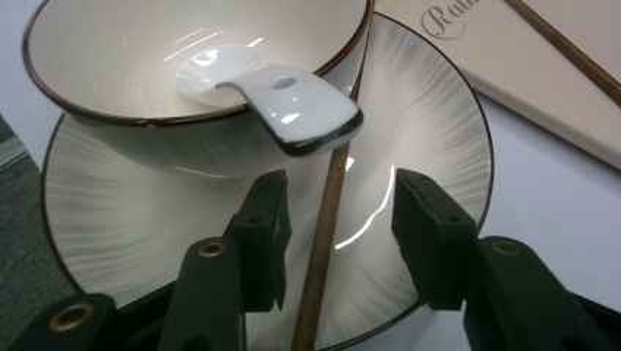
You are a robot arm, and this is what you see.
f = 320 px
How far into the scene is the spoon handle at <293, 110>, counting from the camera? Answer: 2.5 inches
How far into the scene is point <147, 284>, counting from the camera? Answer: 4.8 inches
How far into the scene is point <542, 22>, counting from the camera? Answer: 8.3 inches
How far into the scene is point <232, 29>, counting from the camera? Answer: 6.0 inches
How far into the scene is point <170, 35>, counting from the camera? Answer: 5.7 inches
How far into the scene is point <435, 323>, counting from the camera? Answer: 4.8 inches
